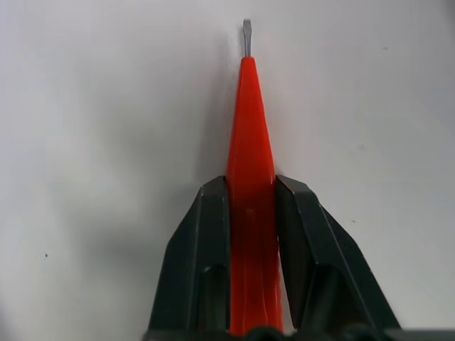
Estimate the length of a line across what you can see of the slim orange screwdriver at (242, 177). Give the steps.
Real span ≈ 1.6 cm
Edges: (225, 178), (274, 176)
Span in pixels = √((274 - 225)² + (178 - 176)²) = 49 px
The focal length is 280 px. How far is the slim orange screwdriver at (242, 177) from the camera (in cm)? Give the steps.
Depth = focal length × real span / span in pixels = 280 × 1.6 / 49 = 9.1 cm
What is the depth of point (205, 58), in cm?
11.0
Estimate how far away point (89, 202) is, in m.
0.107
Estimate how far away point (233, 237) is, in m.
0.086
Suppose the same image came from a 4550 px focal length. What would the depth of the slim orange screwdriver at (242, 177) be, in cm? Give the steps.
Depth = focal length × real span / span in pixels = 4550 × 1.6 / 49 = 148.6 cm
